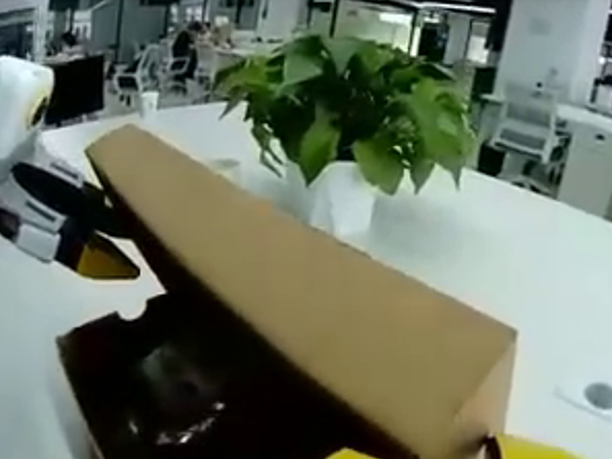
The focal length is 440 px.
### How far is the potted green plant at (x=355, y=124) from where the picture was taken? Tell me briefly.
In this image, the depth of the potted green plant at (x=355, y=124) is roughly 564 millimetres.

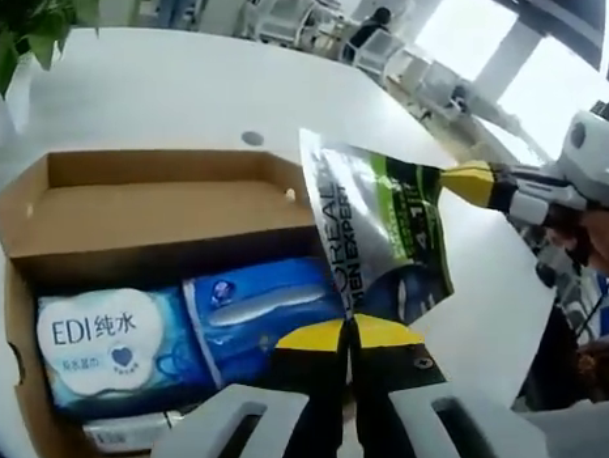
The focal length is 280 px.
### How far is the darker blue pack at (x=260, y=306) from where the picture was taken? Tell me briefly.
In this image, the depth of the darker blue pack at (x=260, y=306) is roughly 217 millimetres.

